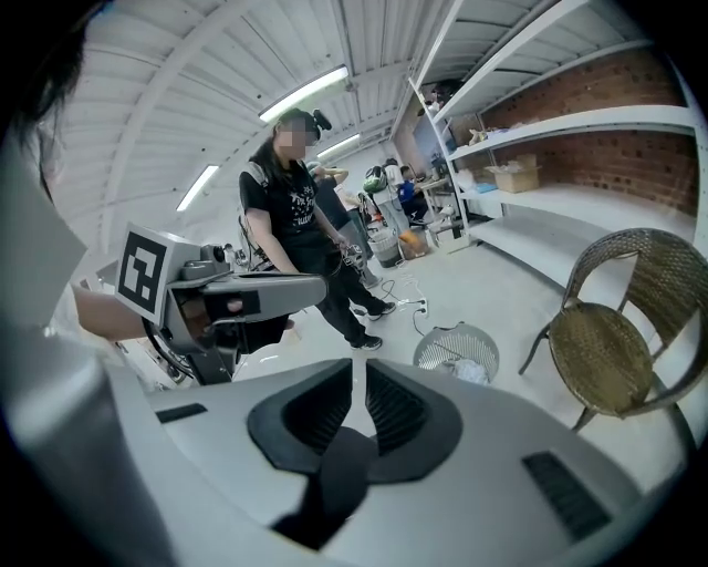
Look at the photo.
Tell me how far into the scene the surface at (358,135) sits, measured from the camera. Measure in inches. 138.7 in.
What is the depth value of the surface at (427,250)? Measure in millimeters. 2089 mm.
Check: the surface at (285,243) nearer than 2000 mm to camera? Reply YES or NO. YES.
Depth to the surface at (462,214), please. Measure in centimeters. 171.5 cm.
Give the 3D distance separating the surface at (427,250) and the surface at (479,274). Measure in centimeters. 86.5 cm.
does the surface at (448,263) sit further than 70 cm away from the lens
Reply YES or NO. YES.
